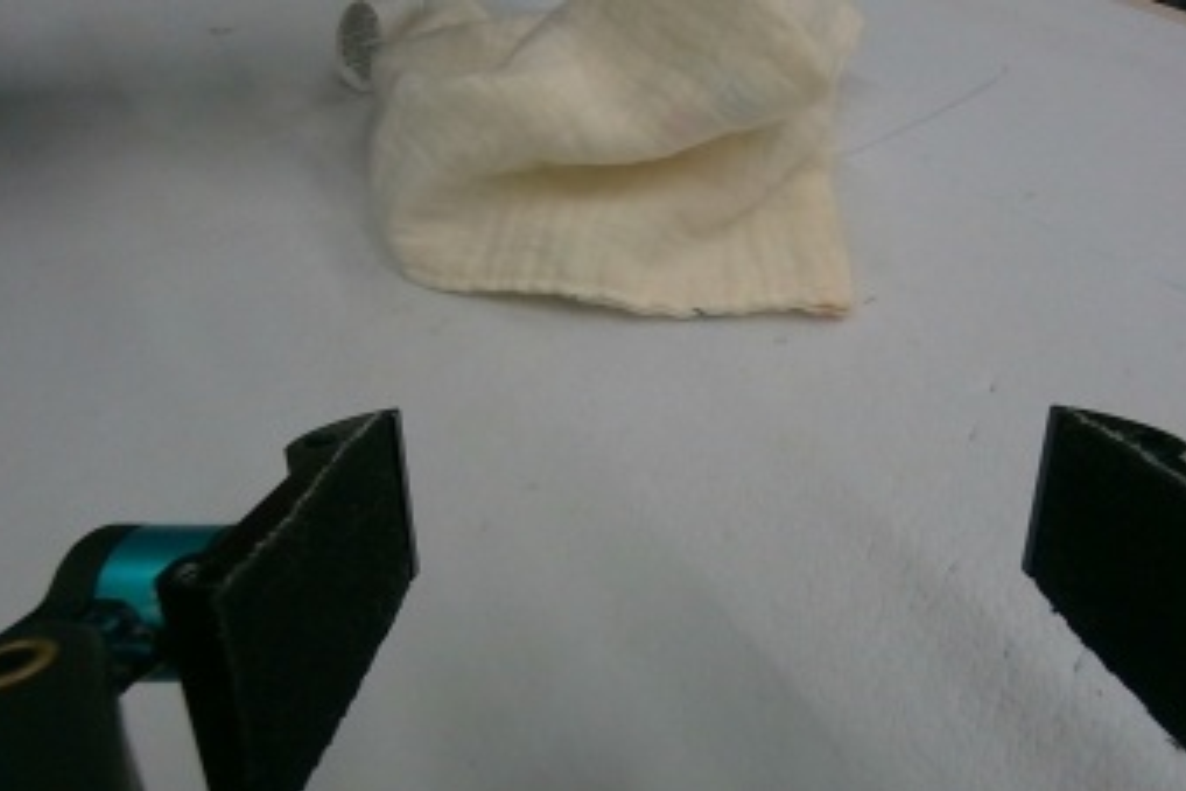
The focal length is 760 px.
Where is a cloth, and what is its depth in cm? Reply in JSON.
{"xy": [634, 159], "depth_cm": 20.6}
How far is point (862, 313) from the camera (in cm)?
21.6
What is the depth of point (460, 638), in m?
0.150
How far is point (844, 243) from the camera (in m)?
0.238
